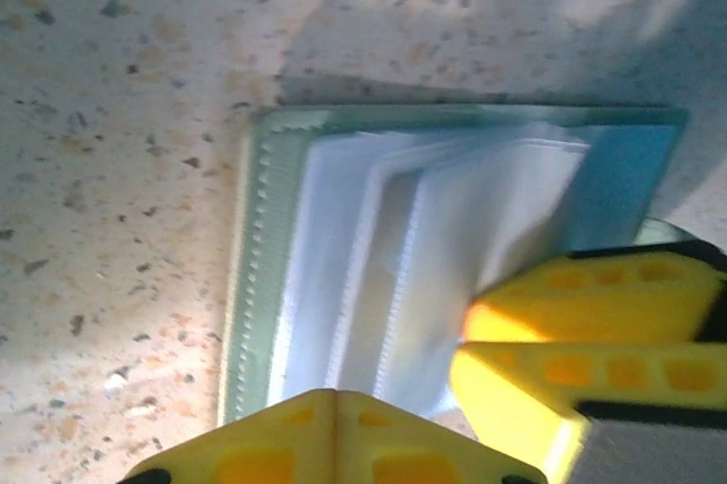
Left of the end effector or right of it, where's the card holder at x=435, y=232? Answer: right
